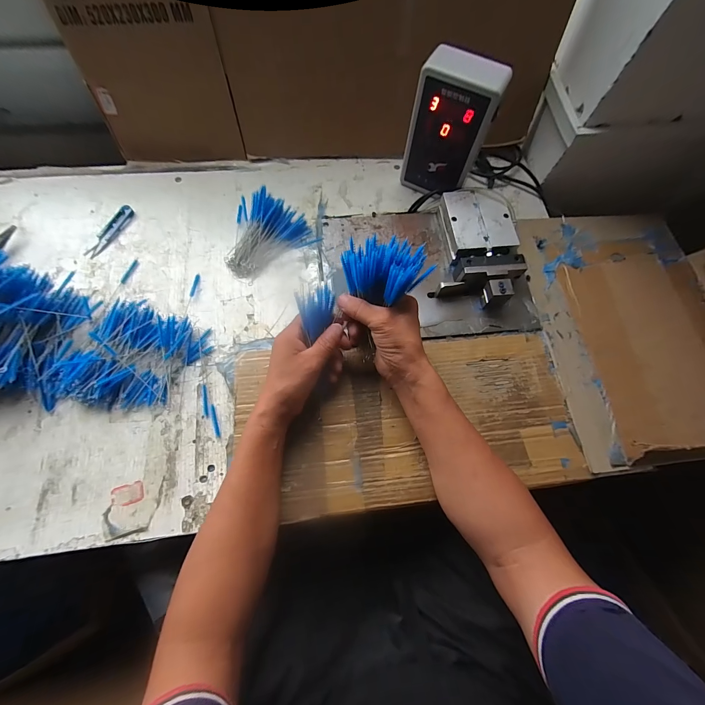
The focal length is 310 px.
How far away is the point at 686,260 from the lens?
1.761ft

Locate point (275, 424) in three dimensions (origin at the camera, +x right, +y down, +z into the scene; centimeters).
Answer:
(-8.7, 8.2, 35.5)

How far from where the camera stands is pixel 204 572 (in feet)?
0.987

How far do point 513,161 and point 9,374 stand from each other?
828 mm

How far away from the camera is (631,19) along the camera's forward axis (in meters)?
0.397

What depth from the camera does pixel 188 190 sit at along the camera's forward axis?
1.801 ft

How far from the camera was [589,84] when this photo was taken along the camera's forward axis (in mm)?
463

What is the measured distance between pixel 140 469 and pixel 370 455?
285 millimetres

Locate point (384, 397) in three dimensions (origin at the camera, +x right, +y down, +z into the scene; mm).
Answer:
(44, 62, 428)

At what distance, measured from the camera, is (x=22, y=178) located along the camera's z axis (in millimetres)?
554

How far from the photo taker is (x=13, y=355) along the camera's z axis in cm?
38.7

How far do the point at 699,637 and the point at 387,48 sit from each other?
124.5 cm

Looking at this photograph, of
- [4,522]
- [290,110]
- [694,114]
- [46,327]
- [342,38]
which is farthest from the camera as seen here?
[694,114]

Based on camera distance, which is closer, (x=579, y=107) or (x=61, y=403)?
(x=61, y=403)

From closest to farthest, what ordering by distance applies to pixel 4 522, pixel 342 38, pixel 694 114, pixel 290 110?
pixel 4 522 < pixel 342 38 < pixel 290 110 < pixel 694 114

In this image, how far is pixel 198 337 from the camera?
0.446m

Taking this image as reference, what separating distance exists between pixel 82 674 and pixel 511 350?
3.376ft

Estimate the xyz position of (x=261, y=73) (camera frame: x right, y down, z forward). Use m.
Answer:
(-0.145, -0.446, 0.502)

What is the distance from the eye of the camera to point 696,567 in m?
0.629

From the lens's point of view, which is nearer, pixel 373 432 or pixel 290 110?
pixel 373 432

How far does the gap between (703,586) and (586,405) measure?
22.52 inches

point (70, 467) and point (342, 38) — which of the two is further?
point (342, 38)

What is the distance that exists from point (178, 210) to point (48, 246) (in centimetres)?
20.5
